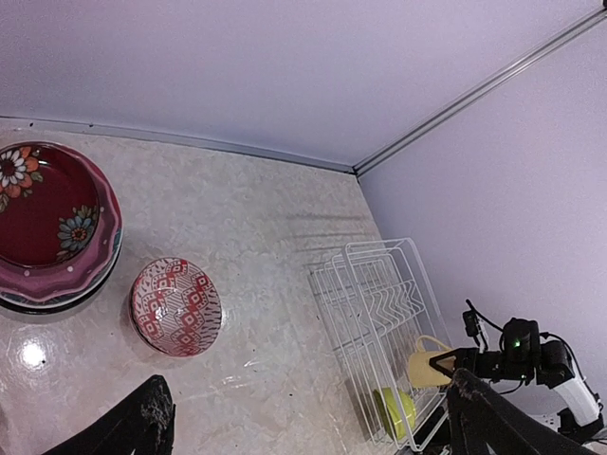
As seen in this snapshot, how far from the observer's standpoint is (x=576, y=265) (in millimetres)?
645

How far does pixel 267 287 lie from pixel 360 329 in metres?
0.236

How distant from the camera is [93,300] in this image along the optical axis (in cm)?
35.0

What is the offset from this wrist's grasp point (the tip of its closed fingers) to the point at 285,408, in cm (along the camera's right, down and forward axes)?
(-3.2, 23.0, 37.8)

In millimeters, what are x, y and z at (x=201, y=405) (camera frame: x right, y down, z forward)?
(-136, 234, 387)

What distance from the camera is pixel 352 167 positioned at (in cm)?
104.6

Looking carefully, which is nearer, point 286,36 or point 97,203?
point 97,203

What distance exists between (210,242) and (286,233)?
0.603 feet

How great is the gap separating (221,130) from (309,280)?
34.3 cm

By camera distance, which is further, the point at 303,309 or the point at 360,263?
the point at 360,263

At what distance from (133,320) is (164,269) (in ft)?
0.259

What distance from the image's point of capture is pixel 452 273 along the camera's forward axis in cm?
87.2

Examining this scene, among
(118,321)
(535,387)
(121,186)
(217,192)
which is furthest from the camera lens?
(535,387)

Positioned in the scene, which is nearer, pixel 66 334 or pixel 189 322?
pixel 66 334

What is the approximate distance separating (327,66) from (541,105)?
23.55 inches

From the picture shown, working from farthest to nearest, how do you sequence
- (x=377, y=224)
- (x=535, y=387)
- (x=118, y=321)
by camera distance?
(x=377, y=224) → (x=535, y=387) → (x=118, y=321)

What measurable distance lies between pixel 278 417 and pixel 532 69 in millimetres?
1008

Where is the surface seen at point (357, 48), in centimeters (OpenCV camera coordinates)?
(9.3, -31.9, 53.3)

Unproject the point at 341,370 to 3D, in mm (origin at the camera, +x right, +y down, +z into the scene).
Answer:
(71, 269, 596)

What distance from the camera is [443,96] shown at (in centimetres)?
79.5

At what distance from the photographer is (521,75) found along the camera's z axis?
720 mm

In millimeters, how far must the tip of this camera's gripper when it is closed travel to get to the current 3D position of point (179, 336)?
334

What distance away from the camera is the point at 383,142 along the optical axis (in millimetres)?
955

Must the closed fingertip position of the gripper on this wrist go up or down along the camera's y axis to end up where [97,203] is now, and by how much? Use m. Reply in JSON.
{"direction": "up", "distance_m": 0.080}

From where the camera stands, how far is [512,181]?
0.761 meters

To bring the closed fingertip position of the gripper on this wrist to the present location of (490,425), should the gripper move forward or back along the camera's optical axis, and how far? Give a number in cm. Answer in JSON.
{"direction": "back", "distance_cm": 2.9}

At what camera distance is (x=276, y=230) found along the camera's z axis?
645 mm
